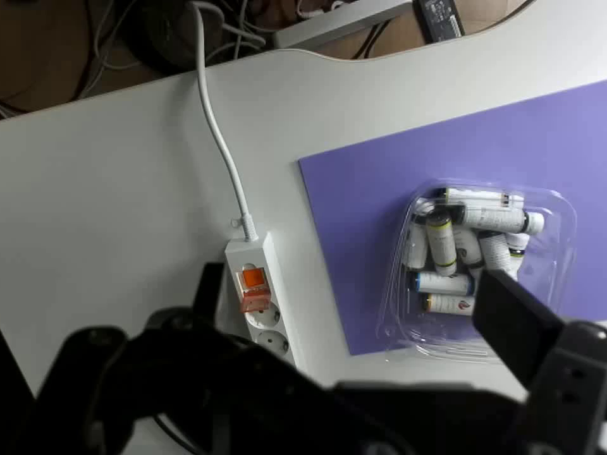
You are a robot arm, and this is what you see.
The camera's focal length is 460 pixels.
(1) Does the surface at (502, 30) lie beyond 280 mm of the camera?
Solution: Yep
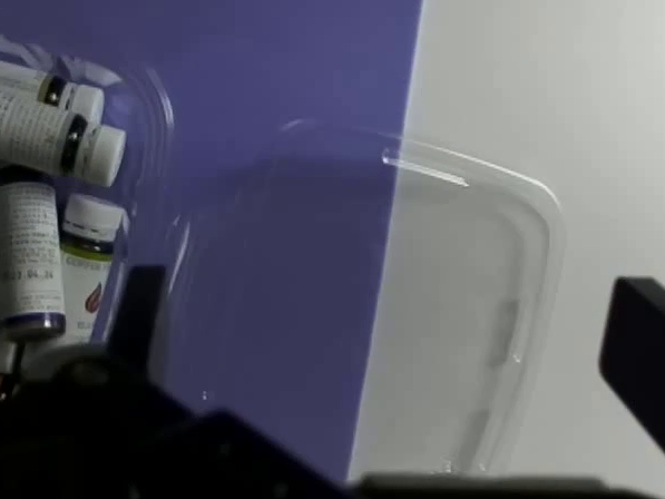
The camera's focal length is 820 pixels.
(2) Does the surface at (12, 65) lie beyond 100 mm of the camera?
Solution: Yep
